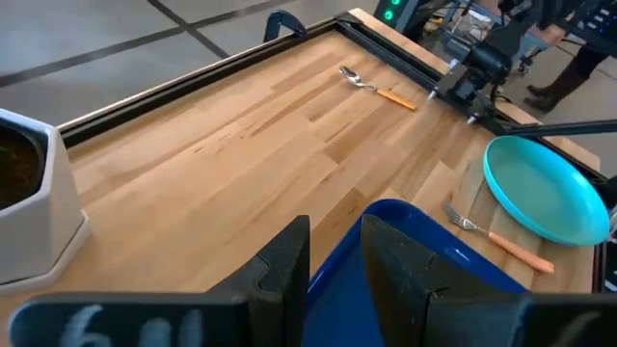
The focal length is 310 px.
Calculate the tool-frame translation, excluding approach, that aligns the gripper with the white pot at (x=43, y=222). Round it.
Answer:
You'd move 0.24 m left and 0.07 m down.
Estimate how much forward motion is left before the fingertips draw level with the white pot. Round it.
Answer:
0.14 m more.
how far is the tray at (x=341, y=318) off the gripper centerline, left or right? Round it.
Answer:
0.03 m right, roughly.
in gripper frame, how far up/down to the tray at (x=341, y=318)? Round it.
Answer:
It's 0.24 m down.
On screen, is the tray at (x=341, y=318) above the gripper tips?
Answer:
No.
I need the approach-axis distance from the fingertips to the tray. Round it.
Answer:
I'd say 0.21 m.
